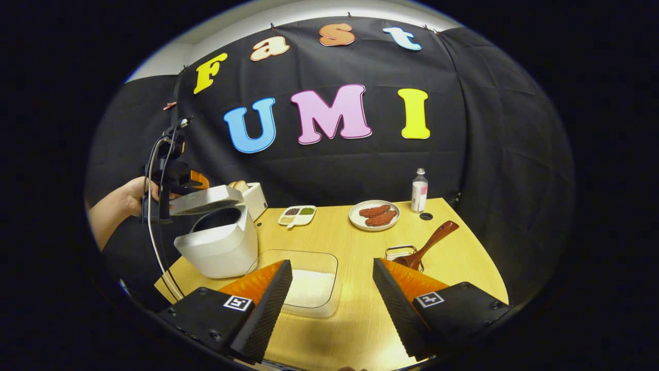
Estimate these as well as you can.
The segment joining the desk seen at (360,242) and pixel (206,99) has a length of 45 inches.
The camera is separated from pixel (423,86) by 23 inches.
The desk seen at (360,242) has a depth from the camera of 20 inches.
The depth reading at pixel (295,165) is 32 inches.
